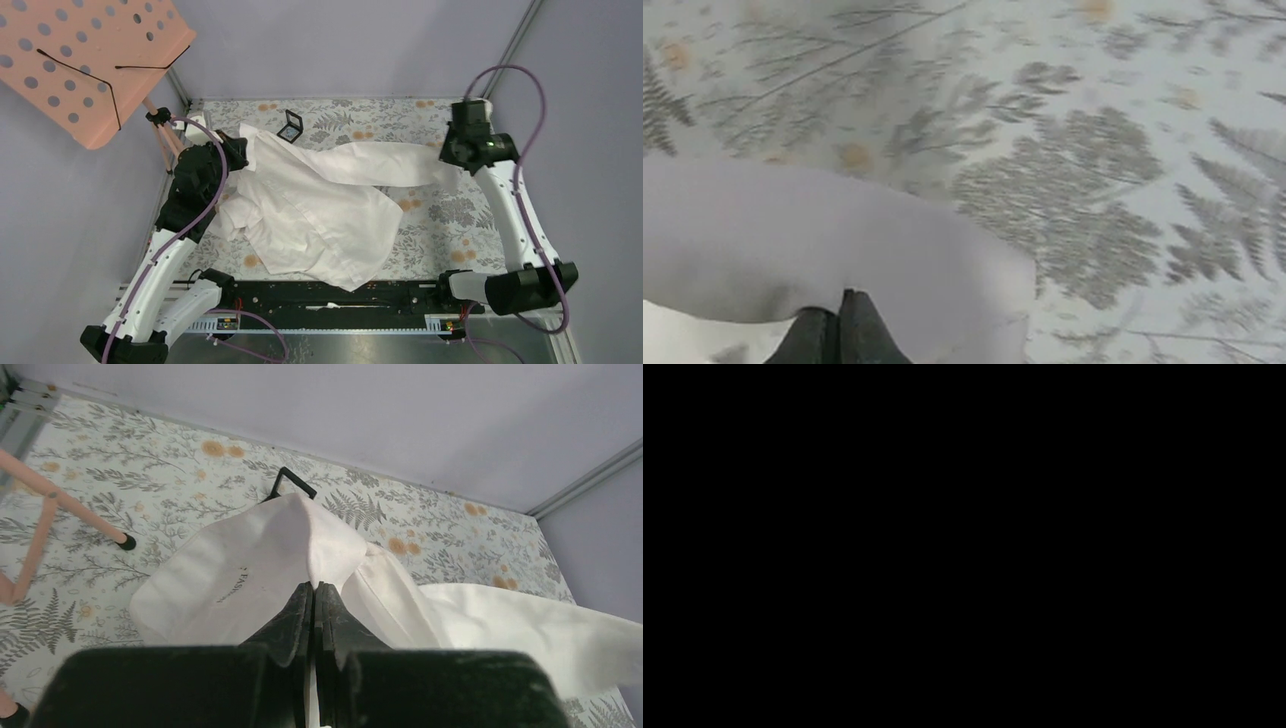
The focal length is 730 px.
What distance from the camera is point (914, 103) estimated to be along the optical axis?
0.384 m

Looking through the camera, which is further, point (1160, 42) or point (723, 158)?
point (1160, 42)

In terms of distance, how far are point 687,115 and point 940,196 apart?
0.459ft

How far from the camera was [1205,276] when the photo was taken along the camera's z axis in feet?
1.350

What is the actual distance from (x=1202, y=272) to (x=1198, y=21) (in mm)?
131

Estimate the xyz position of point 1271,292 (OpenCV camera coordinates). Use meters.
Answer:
(0.161, 0.060, 0.417)

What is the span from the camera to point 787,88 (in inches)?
14.72

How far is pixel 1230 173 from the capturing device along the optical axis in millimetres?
409

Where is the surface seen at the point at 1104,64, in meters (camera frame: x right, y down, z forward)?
(0.070, -0.060, 0.396)

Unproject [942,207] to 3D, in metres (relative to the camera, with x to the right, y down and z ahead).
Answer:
(-0.013, 0.014, 0.390)

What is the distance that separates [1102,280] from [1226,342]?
76 millimetres

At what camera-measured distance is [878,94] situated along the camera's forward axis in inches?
15.00

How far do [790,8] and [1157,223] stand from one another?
22.3 centimetres

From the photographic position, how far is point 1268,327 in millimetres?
418

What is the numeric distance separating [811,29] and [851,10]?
0.023m

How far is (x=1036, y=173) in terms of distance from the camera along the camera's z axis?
0.395m

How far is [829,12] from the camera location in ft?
1.230

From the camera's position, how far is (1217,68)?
0.404m

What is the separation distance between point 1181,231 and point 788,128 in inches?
8.44
